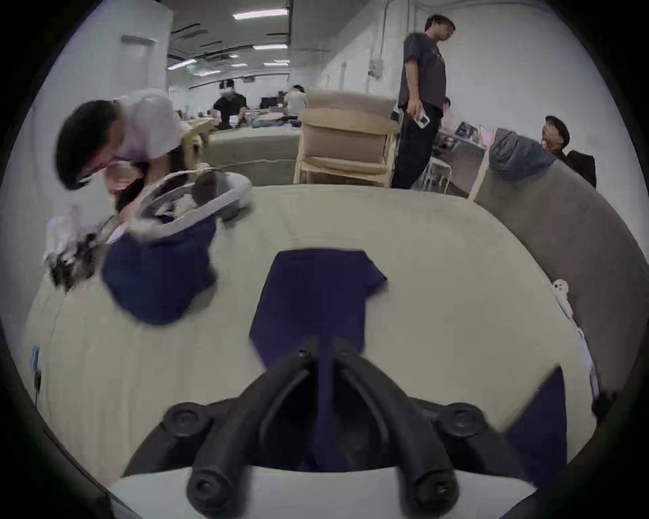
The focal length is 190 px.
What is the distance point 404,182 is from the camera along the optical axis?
1184mm

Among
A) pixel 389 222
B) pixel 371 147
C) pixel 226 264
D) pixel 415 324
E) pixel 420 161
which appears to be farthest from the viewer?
pixel 420 161

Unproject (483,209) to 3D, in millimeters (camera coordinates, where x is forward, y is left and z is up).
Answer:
(606, -661, 211)

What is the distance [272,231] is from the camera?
38.4 cm

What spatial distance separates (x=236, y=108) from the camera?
73.90 inches

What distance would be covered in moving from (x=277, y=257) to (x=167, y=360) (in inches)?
9.11

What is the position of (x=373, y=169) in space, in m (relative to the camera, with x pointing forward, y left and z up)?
(0.933, -0.258, 0.485)

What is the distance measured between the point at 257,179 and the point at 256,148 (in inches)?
10.78

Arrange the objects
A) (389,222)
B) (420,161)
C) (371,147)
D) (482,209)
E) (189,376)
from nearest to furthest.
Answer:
(189,376), (389,222), (482,209), (371,147), (420,161)

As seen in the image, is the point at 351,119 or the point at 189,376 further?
the point at 351,119

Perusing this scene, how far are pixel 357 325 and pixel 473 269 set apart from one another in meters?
0.31

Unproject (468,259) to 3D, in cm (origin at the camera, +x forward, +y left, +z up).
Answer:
(35.7, -32.6, 0.1)

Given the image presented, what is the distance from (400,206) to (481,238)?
0.27 metres

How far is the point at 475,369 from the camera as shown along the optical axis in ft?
0.61

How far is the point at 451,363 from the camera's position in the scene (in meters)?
0.20

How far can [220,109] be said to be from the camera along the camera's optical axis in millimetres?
1813

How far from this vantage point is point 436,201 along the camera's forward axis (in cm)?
58.9

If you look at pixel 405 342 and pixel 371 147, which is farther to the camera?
pixel 371 147

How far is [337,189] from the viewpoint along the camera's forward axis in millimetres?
574

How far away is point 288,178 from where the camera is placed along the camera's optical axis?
151.2 centimetres

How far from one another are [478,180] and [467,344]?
806 millimetres

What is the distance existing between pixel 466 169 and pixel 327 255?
2526 mm

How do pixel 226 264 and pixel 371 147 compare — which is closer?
pixel 226 264
